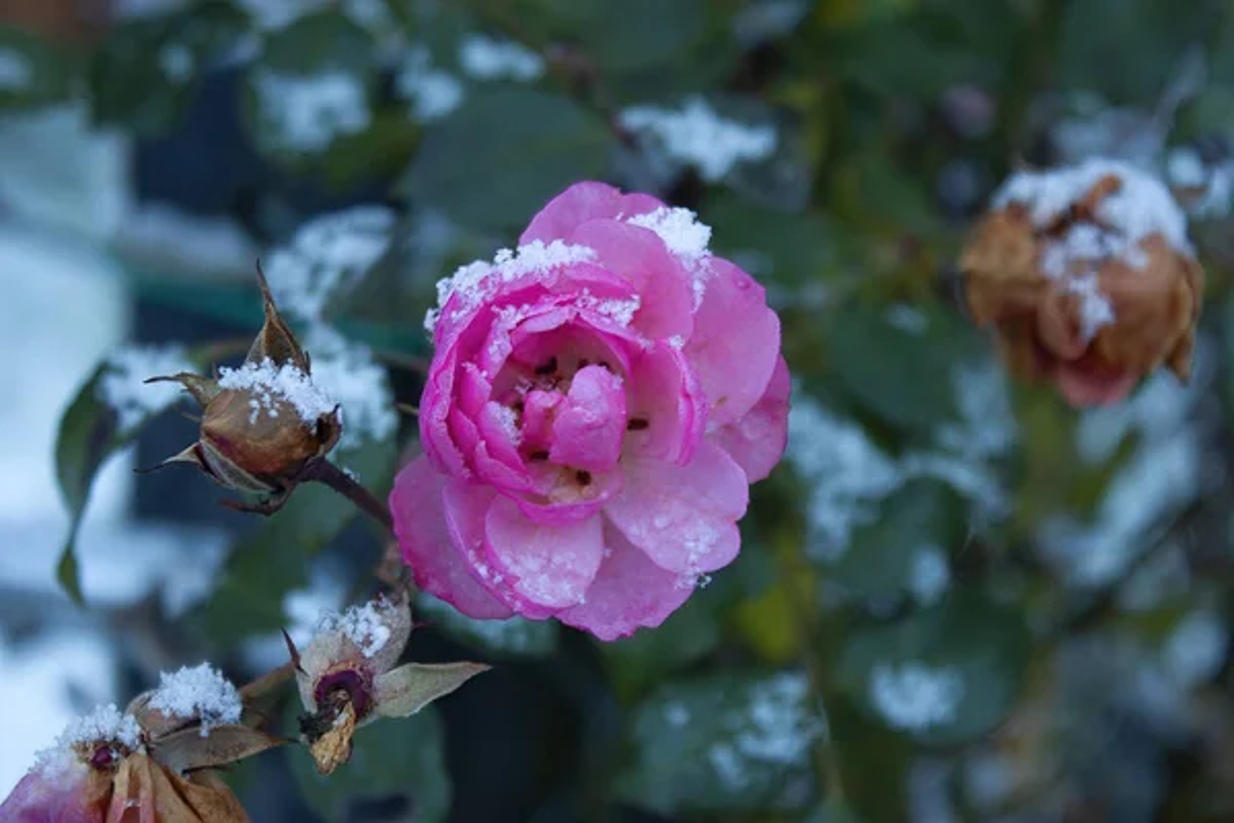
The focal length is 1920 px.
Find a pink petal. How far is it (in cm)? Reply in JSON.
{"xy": [733, 342], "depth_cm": 27.5}
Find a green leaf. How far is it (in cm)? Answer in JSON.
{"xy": [506, 155], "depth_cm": 36.8}
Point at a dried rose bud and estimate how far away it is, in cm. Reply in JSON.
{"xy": [1086, 278], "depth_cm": 32.3}
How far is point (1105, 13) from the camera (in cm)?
40.7
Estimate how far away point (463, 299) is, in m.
0.264
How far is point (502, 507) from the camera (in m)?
0.269
